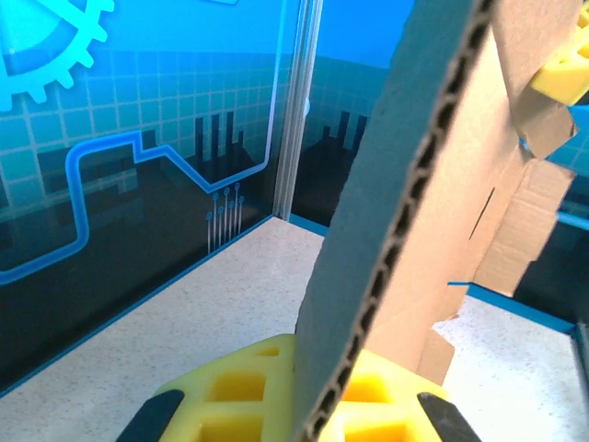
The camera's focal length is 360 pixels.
Q1. I'm trying to figure out if the point at 302,23 or the point at 97,22 is closer to the camera. Which?
A1. The point at 97,22.

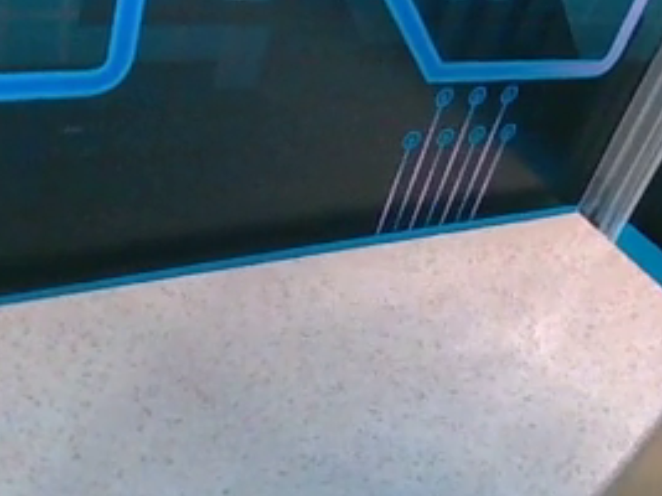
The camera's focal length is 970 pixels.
Q2. I'm trying to figure out if the point at 182,246 or the point at 55,107 is closer to the camera. Which?
A2. The point at 55,107.

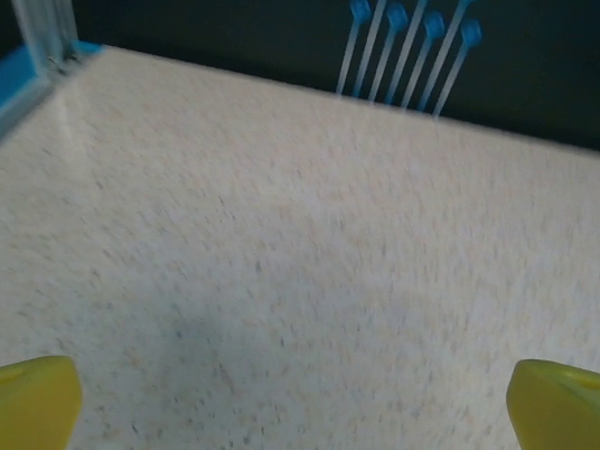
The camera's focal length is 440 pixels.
Q3. I'm trying to figure out if the point at 76,354 or the point at 509,328 is closer to the camera. Which?
A3. The point at 76,354.

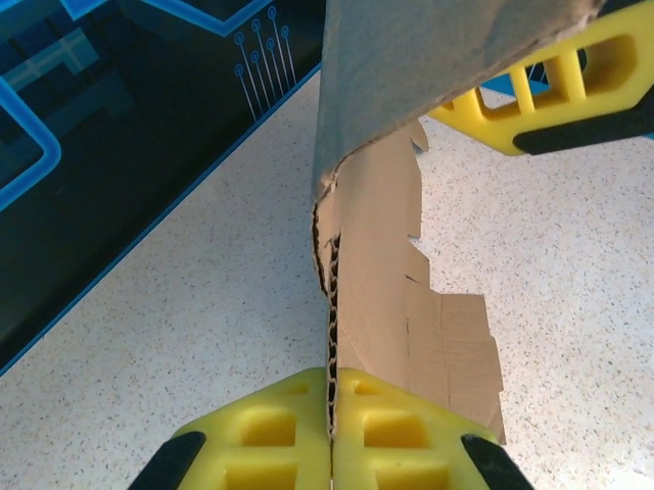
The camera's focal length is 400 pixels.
Q4. I'm trying to figure out if the point at 226,302 or the point at 422,74 is closer to the camera. Which?
A4. The point at 422,74.

